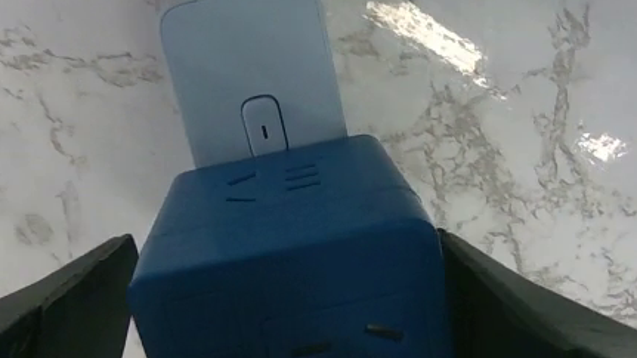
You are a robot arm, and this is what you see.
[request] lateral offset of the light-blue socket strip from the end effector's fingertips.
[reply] Left 1.1 centimeters.
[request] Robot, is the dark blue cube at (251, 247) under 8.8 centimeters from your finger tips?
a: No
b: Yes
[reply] b
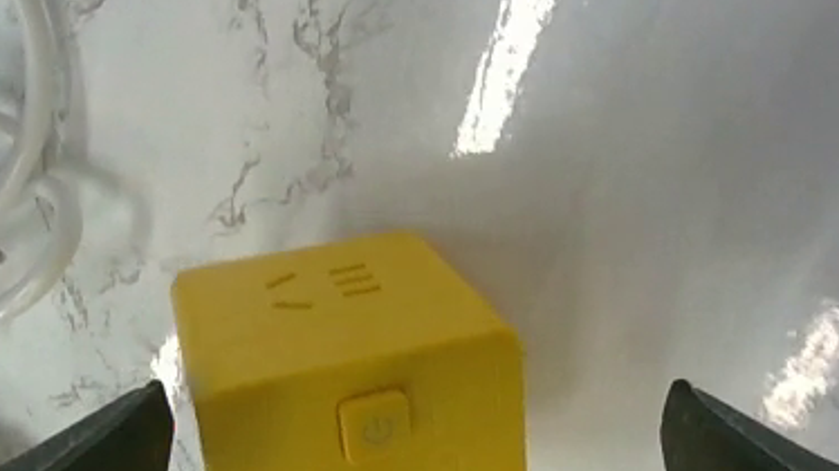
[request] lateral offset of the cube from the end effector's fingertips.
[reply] Left 0.9 centimeters.
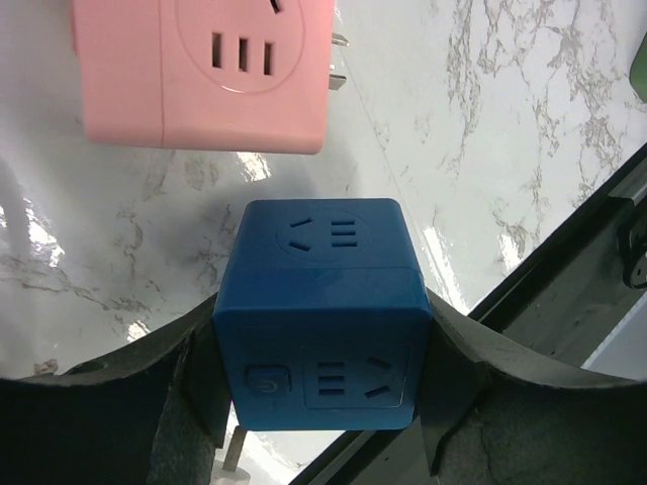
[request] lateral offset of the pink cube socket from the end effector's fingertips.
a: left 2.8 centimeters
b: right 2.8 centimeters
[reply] a
